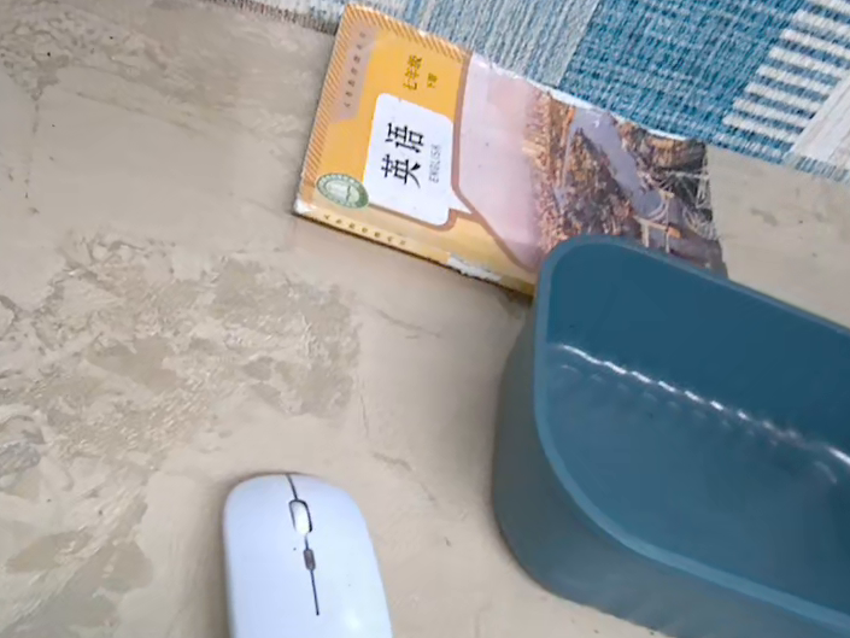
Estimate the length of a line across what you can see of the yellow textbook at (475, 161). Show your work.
Real span ≈ 25.6 cm
Edge pixels: (318, 106), (719, 248)
Apparent span = √((719 − 318)² + (248 − 106)²) = 425 px
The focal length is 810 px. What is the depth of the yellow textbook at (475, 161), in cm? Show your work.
Depth = focal length × real span ÷ apparent span = 810 × 25.6 ÷ 425 = 48.8 cm
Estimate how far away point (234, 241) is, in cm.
39.7
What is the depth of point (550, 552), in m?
0.313
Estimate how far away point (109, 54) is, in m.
0.452
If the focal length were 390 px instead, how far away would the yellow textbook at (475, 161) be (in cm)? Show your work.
Depth = focal length × real span ÷ apparent span = 390 × 25.6 ÷ 425 = 23.5 cm
